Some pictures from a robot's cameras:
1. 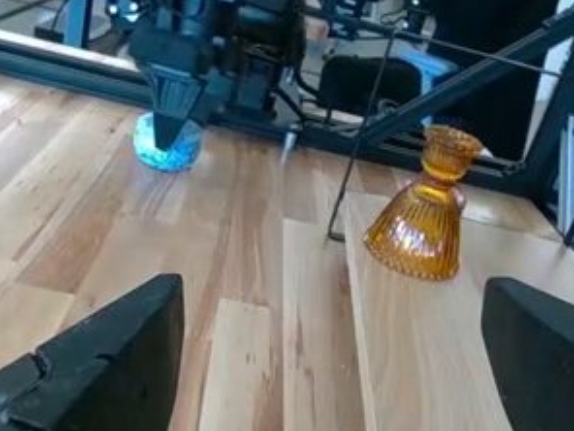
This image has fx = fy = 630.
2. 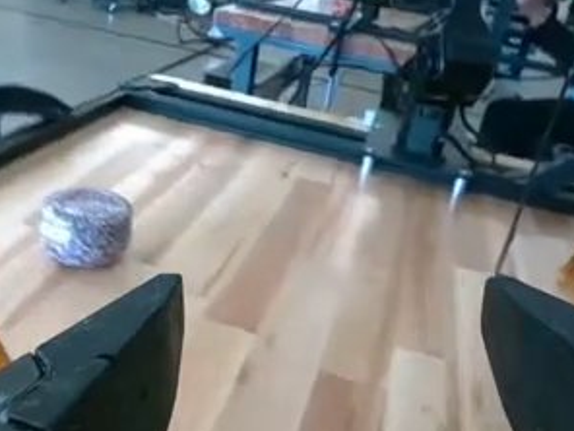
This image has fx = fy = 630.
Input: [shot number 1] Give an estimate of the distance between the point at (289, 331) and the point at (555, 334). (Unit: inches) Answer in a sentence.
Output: The distance of the point at (289, 331) from the point at (555, 334) is about 13.2 inches.
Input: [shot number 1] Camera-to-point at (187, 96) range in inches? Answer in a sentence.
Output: The distance from the camera to the point at (187, 96) comes out to 20.9 inches.
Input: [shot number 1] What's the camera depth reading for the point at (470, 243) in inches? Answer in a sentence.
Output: The point at (470, 243) appears at a camera distance of 24.0 inches.
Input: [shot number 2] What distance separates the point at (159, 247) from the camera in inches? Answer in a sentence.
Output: From where the picture was taken, the point at (159, 247) is about 19.2 inches away.
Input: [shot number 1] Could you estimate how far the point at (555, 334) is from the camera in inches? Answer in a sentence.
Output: The camera is separated from the point at (555, 334) by 3.3 inches.
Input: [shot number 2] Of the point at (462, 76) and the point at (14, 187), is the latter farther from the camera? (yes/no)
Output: No
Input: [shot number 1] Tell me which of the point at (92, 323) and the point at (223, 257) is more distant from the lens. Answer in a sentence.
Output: Of the two, the point at (92, 323) and the point at (223, 257), the farther is the point at (223, 257).
